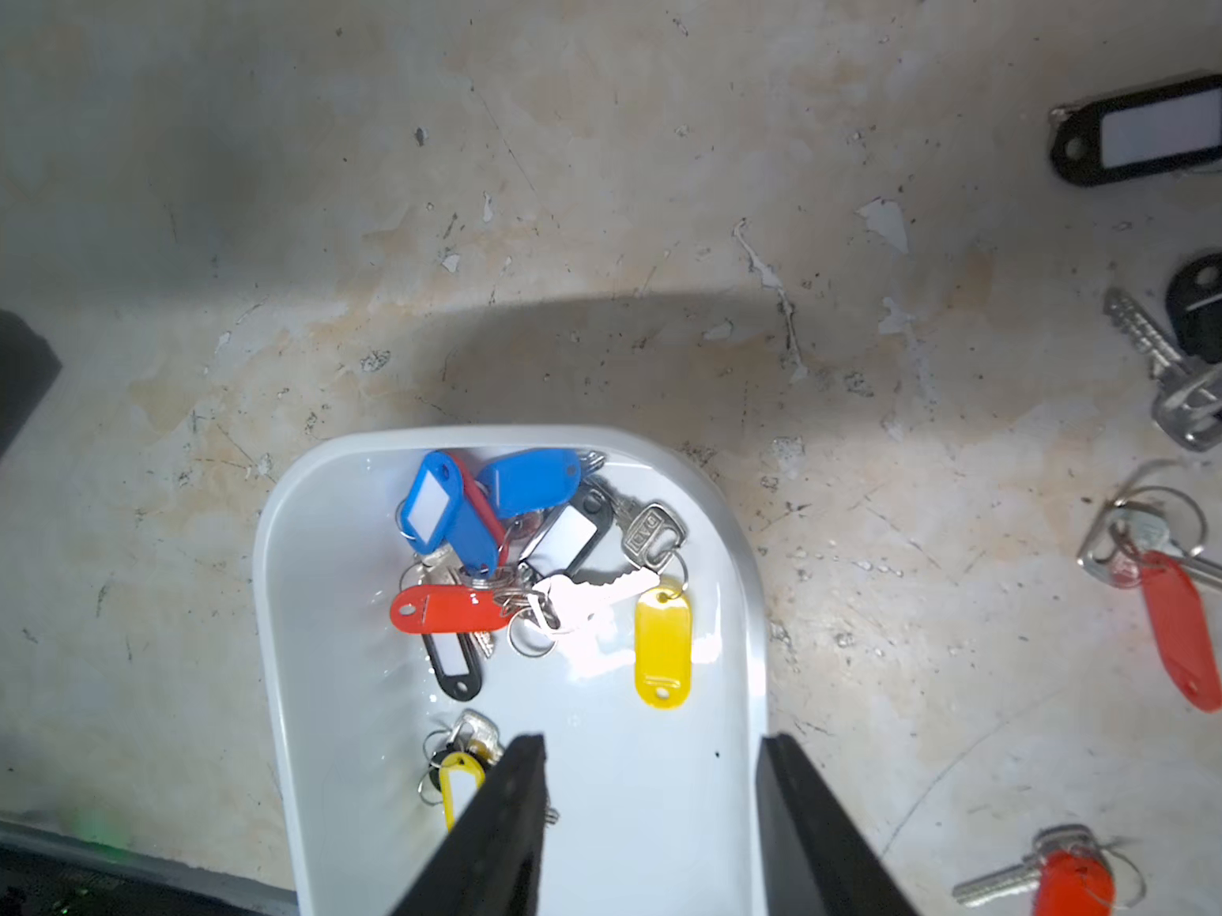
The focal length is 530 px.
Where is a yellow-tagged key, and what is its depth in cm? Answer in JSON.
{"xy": [662, 614], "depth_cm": 20.8}
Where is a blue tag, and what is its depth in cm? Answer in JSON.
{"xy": [530, 479], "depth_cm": 20.6}
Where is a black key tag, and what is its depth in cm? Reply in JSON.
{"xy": [1174, 126], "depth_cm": 15.5}
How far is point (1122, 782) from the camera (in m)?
0.184
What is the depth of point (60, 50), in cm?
24.0
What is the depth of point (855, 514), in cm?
19.1
